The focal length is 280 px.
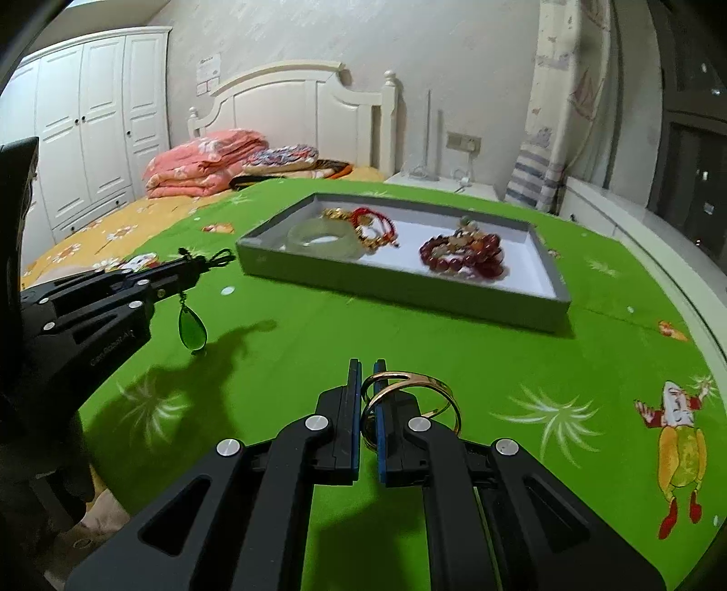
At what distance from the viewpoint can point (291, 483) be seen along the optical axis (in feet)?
0.176

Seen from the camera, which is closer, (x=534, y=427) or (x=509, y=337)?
(x=534, y=427)

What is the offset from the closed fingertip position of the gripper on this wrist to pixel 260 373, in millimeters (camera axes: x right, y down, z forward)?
(-68, 10, 36)

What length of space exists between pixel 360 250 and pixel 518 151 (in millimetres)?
1340

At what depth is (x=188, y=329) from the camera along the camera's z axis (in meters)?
0.159

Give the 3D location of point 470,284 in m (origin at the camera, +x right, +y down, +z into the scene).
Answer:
(0.074, -0.011, 0.190)

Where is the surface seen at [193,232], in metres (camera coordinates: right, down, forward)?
(-0.256, -0.101, 0.354)

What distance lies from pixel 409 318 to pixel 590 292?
0.726 ft

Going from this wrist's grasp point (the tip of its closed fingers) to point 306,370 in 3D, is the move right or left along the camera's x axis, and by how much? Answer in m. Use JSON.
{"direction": "left", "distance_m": 0.038}

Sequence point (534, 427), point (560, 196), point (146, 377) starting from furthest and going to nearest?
point (560, 196) → point (146, 377) → point (534, 427)

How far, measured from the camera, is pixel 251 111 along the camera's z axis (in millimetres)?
1377

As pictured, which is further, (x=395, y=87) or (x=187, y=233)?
(x=395, y=87)

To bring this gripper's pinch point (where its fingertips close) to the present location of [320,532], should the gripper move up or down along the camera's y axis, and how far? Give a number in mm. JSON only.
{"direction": "down", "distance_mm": 66}

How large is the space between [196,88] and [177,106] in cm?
29.1

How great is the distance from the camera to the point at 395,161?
137.4 centimetres

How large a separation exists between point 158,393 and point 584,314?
0.358 meters

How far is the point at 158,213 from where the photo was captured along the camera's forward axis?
102.4 centimetres

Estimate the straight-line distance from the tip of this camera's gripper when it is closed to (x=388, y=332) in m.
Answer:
0.071

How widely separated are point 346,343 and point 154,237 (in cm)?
39.4

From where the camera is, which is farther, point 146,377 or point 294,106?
point 294,106

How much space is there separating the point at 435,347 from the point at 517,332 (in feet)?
0.235

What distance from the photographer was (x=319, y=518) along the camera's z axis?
9.8 centimetres

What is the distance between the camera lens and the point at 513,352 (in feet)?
0.586

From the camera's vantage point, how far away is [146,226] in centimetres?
90.3

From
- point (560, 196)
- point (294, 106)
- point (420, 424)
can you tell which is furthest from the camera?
point (294, 106)

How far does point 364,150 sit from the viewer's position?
1.360 m

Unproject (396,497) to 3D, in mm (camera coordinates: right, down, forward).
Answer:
(14, 92, 107)
